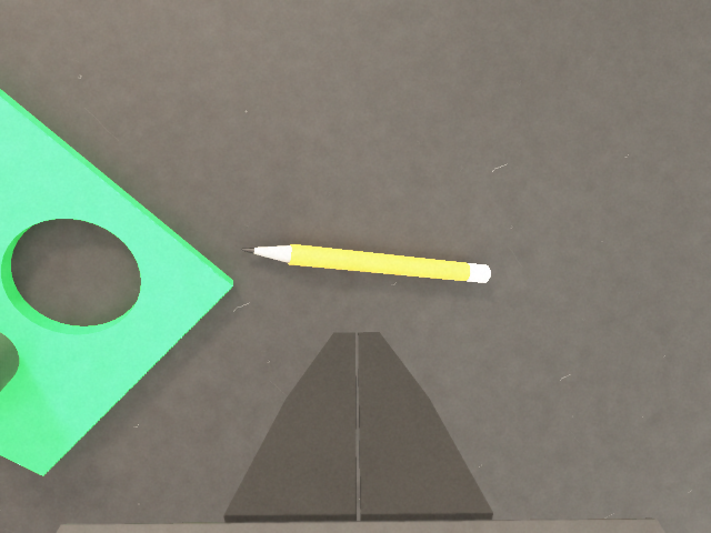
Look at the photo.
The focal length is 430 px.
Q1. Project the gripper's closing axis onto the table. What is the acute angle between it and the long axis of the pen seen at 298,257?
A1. 11°

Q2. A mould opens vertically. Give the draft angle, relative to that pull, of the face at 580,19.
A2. 90°

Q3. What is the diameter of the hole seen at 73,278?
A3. 5 cm

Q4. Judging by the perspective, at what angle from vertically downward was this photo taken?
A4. 23°

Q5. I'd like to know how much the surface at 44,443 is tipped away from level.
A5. 0°

